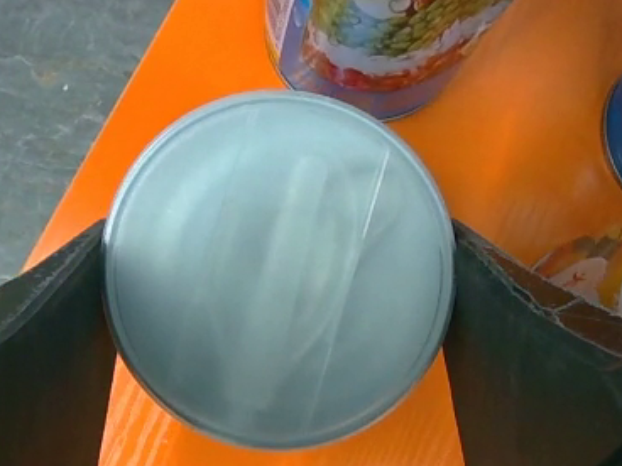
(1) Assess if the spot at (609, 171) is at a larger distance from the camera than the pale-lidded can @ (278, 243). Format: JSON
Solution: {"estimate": true}
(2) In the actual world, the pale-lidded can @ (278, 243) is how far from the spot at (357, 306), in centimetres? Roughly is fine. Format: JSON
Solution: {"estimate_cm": 2}
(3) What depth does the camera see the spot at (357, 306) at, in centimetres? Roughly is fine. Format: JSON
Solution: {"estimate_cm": 13}
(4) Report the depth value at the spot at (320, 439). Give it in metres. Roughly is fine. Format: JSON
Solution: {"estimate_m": 0.13}
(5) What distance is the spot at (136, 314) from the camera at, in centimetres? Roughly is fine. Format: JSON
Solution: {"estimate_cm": 13}
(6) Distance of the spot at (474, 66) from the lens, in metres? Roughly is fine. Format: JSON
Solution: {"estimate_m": 0.22}
